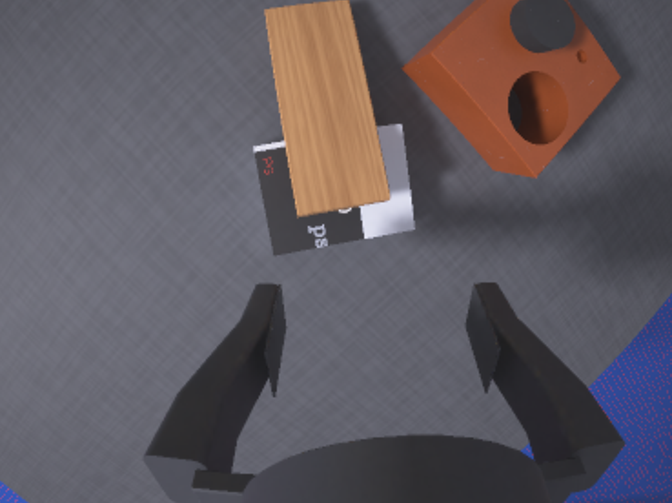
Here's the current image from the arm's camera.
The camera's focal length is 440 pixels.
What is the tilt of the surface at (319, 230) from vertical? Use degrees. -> Approximately 90°
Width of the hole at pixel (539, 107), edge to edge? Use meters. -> Approximately 0.03 metres
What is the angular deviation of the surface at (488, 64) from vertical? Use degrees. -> Approximately 90°
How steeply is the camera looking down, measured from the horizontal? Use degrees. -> Approximately 74°
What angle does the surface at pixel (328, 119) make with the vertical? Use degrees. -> Approximately 74°
